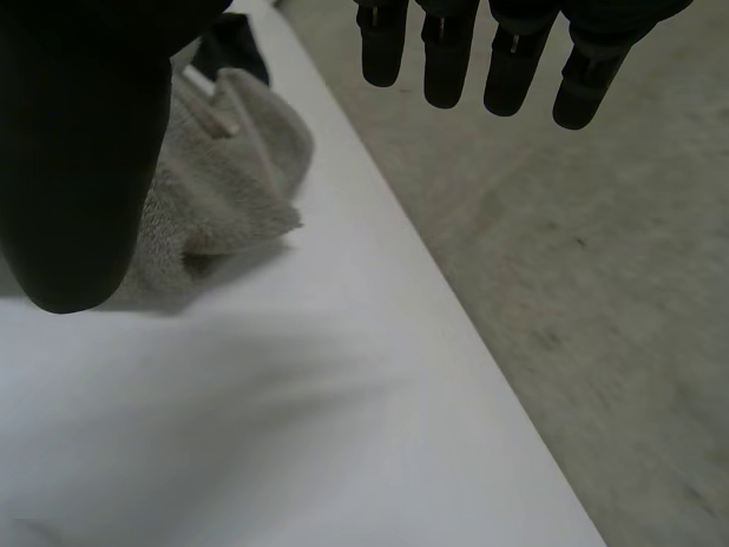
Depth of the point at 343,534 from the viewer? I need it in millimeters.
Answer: ~261mm.
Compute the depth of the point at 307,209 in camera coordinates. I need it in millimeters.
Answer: ~461mm.
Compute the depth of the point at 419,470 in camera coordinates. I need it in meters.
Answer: ~0.344m.
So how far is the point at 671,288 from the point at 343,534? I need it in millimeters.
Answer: ~432mm.
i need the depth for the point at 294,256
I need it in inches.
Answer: ~15.4in.
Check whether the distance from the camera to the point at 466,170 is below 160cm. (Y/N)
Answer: Y.
